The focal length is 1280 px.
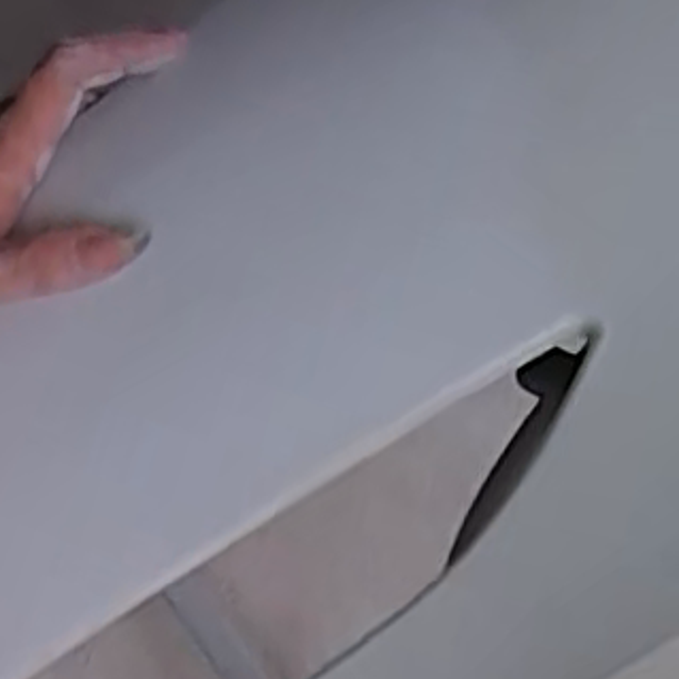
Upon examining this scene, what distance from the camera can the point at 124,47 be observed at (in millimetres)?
426

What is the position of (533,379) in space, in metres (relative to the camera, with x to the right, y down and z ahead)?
(0.056, 0.011, 0.394)

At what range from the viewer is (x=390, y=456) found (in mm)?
1081

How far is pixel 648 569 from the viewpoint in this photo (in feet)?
1.156

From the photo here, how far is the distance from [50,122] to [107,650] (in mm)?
891

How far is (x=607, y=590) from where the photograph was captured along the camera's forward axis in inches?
13.95

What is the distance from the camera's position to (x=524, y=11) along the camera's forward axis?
0.472 metres

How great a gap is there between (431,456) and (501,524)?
68.5 cm

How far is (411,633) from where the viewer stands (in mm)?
368

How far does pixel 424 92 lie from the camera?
517 millimetres

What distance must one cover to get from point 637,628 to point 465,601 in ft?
0.152

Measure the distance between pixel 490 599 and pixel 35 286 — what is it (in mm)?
166

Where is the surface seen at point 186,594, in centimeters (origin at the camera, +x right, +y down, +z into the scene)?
(-14.1, 23.1, 119.6)

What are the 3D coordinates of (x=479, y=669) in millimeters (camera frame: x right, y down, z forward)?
(35, 85, 358)

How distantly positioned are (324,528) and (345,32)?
0.673 meters

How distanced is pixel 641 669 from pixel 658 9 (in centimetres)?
21.3

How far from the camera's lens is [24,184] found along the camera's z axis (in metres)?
0.432

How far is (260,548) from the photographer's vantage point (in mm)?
1152
